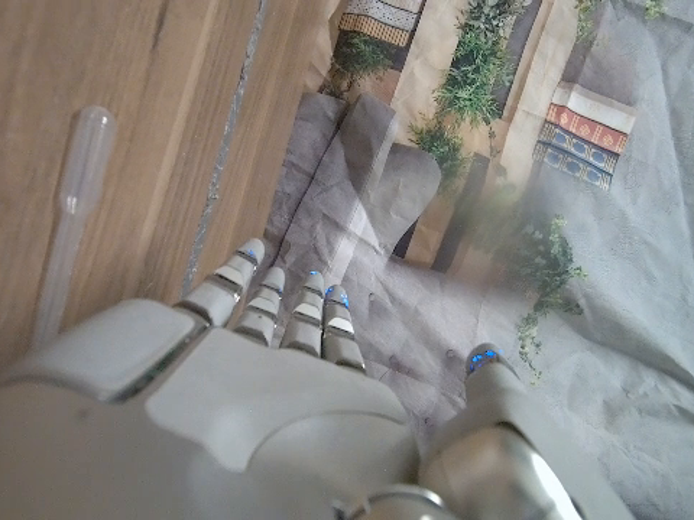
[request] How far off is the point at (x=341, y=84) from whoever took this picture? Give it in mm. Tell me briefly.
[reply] The depth of the point at (x=341, y=84) is 555mm.
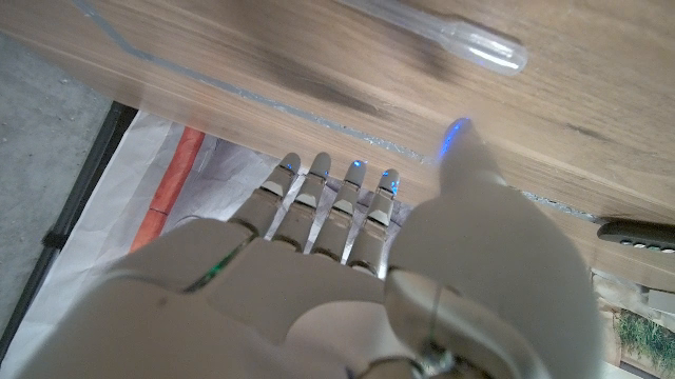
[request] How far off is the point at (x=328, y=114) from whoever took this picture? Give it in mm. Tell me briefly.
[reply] The depth of the point at (x=328, y=114) is 239mm.
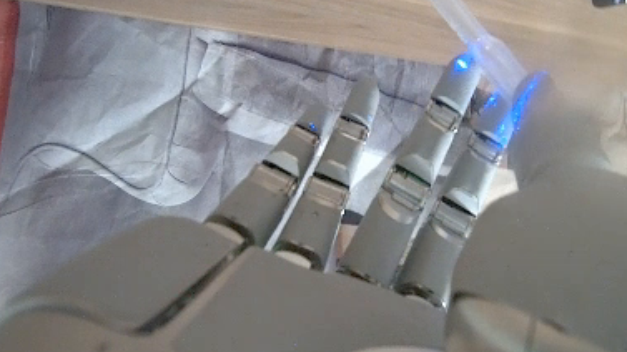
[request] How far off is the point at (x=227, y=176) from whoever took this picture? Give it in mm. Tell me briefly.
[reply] The depth of the point at (x=227, y=176) is 539mm.
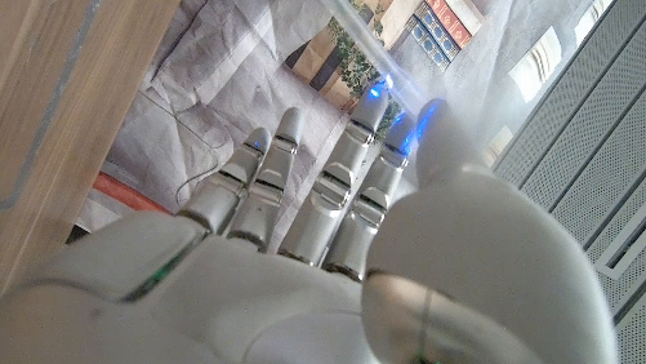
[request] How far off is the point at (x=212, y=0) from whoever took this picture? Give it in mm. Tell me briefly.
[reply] The depth of the point at (x=212, y=0) is 578mm.
